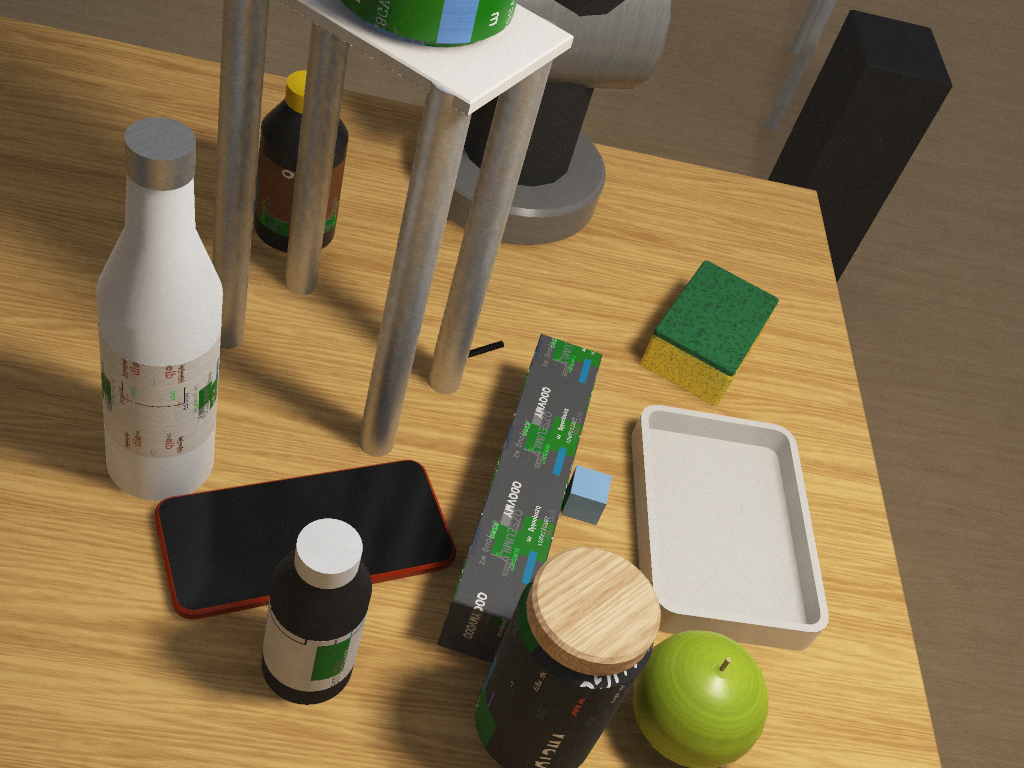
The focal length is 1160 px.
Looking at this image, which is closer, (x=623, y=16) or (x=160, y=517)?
(x=160, y=517)

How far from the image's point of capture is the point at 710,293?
824 millimetres

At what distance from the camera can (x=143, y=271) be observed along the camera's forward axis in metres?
0.54

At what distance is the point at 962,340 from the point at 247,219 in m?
1.89

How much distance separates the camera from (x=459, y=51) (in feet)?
1.77

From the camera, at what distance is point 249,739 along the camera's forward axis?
0.58 metres

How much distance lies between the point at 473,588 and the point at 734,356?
0.909 feet

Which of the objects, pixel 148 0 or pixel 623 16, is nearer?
pixel 623 16

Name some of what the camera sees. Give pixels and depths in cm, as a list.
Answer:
- tray (726, 528): 73.0 cm
- cube (586, 495): 69.8 cm

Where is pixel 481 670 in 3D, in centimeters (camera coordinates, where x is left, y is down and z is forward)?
(1.7, 15.6, 63.0)

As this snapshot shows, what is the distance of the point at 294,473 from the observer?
68.9 cm

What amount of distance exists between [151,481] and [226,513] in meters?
0.04

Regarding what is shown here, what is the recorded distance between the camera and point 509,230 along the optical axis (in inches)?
33.69

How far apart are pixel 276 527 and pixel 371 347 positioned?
0.533 feet

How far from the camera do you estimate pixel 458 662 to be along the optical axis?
63.1 cm

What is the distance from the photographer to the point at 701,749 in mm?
581

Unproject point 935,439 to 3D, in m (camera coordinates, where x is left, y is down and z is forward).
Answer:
(-0.750, 0.098, 2.054)

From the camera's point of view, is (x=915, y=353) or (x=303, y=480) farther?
(x=915, y=353)
